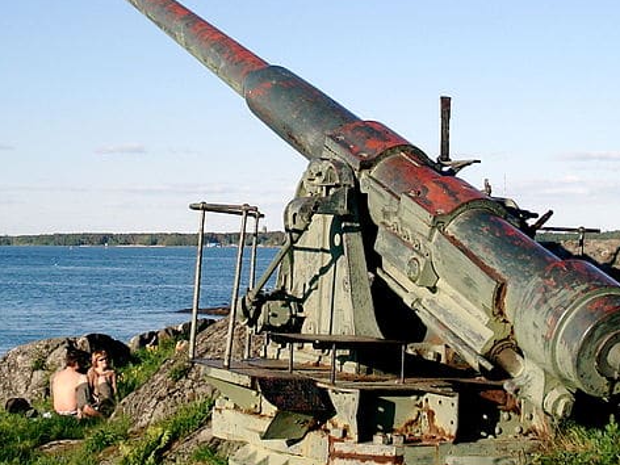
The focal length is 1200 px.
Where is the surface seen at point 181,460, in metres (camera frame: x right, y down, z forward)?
(-1.35, 2.40, 12.70)

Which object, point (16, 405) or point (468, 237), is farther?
point (16, 405)

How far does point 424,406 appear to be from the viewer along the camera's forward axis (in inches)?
394

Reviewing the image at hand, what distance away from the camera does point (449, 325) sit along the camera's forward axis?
9.11 m

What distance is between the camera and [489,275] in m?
8.64

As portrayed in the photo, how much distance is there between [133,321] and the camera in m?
56.0

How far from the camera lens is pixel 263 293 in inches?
430

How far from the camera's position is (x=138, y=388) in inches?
651

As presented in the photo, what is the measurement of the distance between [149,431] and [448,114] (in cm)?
506

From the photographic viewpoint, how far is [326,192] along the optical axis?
10127 millimetres

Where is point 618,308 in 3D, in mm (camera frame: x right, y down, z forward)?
(1963, 482, 7605)

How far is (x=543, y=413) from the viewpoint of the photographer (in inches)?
365

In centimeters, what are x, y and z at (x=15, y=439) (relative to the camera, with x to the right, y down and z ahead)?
(-359, 252, 1473)

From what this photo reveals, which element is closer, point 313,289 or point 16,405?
point 313,289

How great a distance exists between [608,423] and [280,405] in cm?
258

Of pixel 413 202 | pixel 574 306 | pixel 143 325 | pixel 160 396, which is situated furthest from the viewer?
pixel 143 325

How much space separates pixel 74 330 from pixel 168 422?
3610 cm

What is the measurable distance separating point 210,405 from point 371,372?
14.4 feet

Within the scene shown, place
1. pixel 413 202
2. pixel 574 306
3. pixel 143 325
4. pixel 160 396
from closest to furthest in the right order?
1. pixel 574 306
2. pixel 413 202
3. pixel 160 396
4. pixel 143 325

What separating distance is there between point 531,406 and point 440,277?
1.38 meters

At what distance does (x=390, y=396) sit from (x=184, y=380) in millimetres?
5894

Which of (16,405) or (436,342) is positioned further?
(16,405)

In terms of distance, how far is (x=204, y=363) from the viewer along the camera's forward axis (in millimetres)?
11077
